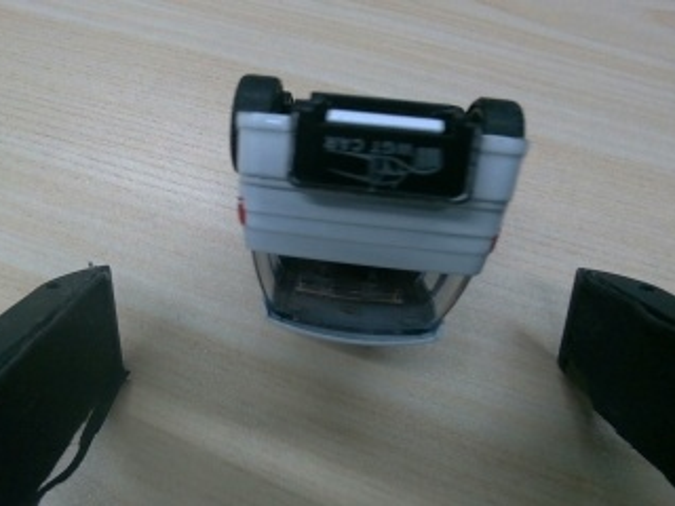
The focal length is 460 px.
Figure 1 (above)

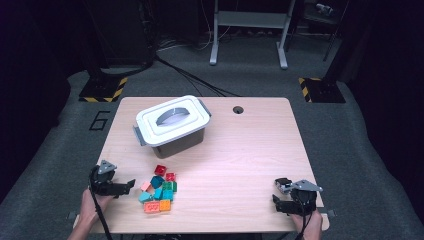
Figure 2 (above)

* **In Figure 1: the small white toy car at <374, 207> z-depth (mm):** 59
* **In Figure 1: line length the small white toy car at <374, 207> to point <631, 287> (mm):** 47
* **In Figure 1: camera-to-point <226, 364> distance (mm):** 97
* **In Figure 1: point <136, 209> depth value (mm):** 112
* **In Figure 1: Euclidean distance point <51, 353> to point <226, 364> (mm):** 41
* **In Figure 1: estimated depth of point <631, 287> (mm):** 77
